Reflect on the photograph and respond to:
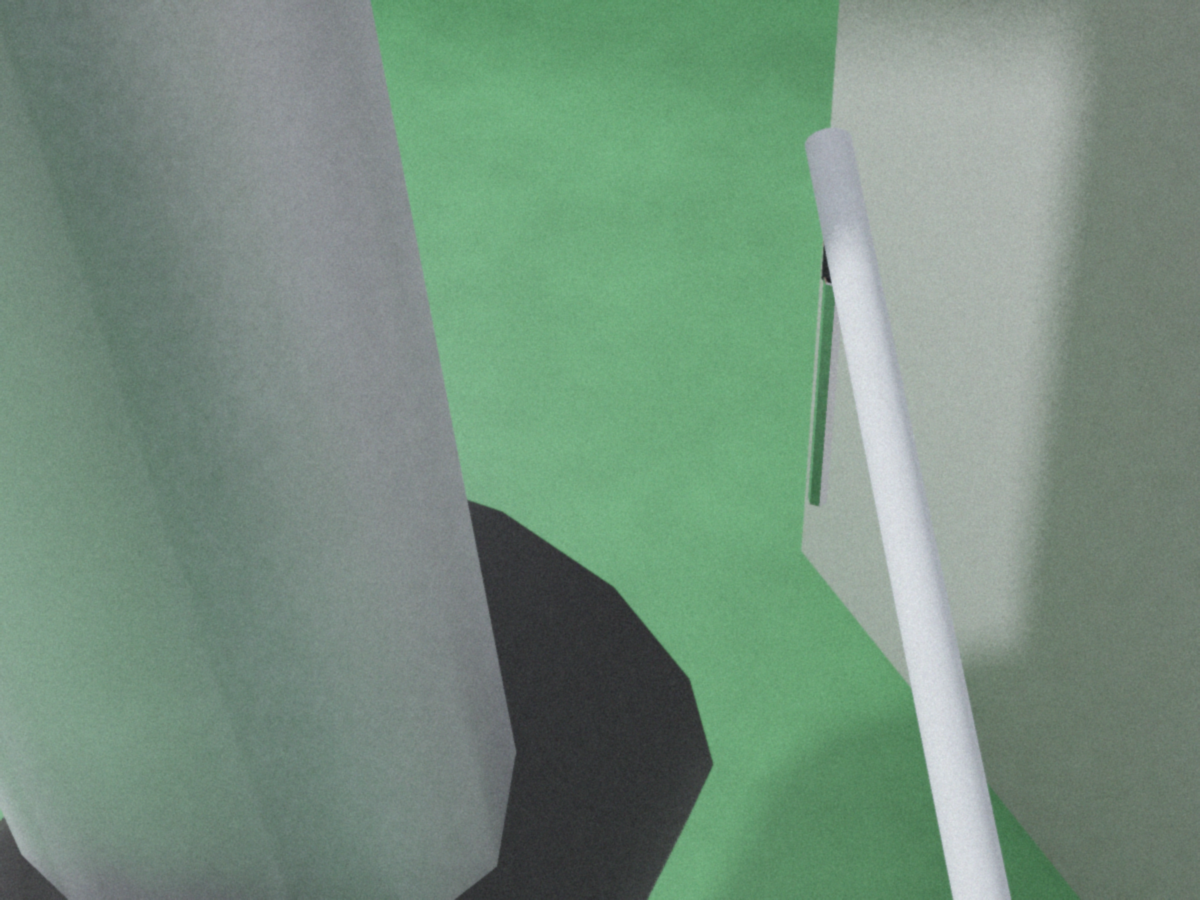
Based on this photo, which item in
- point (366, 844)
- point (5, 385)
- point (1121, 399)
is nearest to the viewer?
point (5, 385)

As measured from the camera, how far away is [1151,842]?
1.840 ft

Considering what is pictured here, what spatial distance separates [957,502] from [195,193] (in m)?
0.362

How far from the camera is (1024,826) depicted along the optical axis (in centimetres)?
62.3

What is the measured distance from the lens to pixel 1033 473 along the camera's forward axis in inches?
21.55

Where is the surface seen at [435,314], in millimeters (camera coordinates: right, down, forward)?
(-56, -46, 772)

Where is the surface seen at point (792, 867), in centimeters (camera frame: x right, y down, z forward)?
(5.2, 11.4, 61.7)

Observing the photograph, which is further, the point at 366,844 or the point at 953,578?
the point at 953,578

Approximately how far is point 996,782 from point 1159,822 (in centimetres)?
8.0

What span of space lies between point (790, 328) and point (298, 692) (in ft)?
1.532

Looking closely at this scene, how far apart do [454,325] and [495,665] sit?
1.346ft

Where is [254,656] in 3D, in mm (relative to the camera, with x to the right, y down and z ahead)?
(-47, 28, 307)

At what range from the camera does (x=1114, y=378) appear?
49.9 cm

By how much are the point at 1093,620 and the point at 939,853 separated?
103mm

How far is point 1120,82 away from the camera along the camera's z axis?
0.457m

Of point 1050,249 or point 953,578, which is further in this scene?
point 953,578

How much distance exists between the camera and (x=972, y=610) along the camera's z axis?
1.982 feet

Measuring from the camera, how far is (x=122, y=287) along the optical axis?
0.855 feet

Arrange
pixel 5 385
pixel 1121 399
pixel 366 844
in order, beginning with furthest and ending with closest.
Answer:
1. pixel 1121 399
2. pixel 366 844
3. pixel 5 385

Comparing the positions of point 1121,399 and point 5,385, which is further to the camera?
point 1121,399

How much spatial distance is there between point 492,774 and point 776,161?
0.489 metres

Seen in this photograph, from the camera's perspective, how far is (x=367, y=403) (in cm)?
29.8

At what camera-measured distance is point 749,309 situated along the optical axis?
30.36 inches
